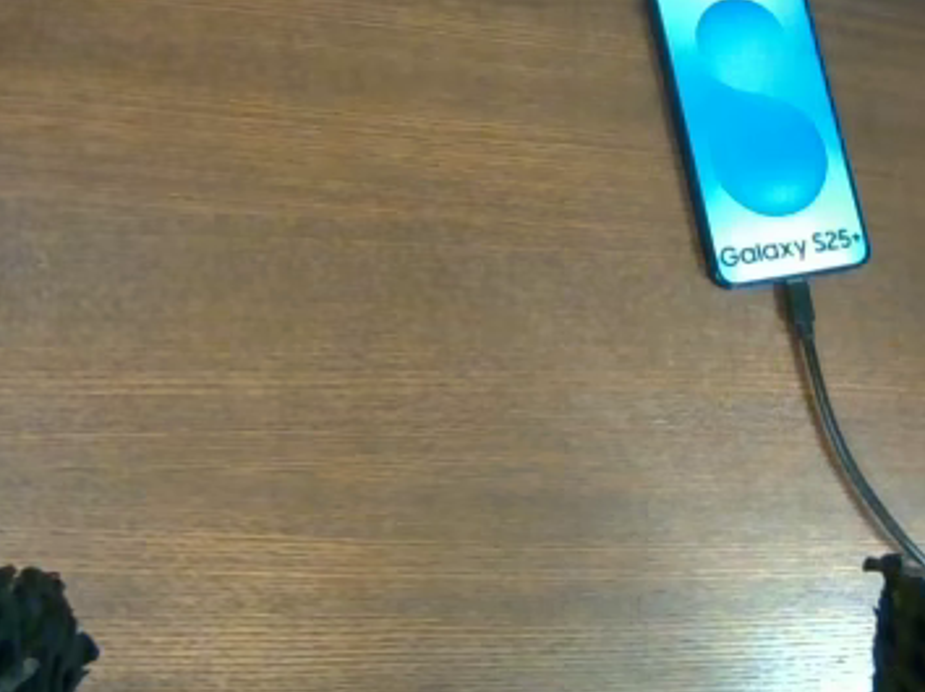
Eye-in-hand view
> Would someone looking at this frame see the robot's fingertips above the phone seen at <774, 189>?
no
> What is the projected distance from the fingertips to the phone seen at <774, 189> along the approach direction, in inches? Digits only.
11
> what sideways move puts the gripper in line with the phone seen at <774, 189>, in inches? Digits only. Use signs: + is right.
5
